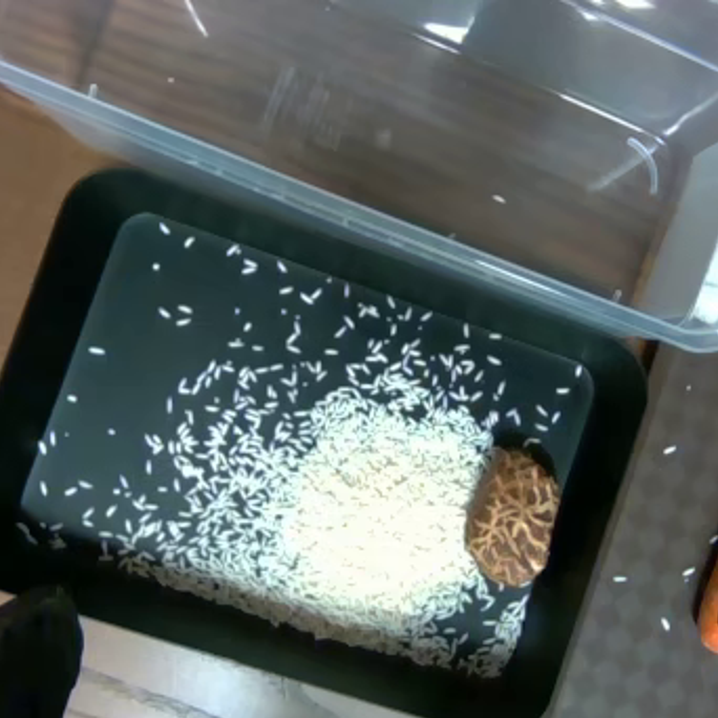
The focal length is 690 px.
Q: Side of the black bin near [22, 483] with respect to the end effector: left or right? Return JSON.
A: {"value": "left"}
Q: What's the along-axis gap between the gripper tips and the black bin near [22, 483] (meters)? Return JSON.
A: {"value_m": 0.191}
